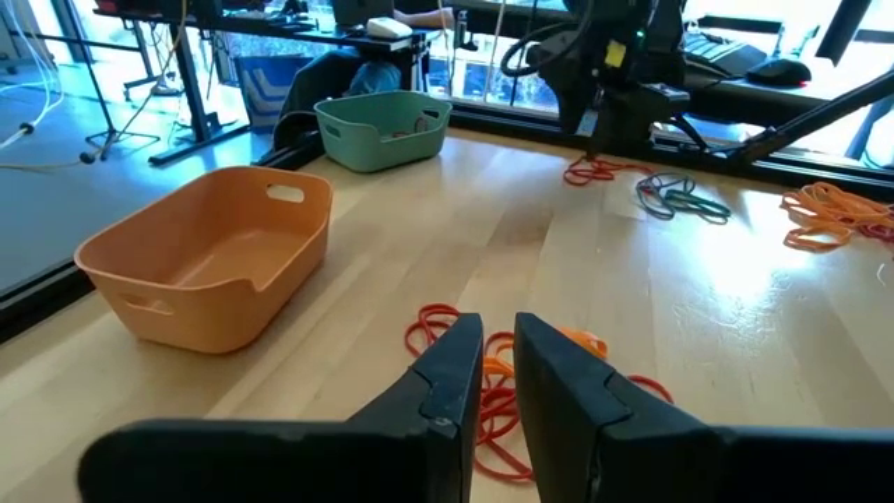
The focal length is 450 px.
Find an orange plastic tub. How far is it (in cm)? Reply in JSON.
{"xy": [200, 264], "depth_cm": 33.6}
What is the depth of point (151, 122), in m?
2.823
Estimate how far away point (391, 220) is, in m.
0.426
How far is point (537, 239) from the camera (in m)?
0.414
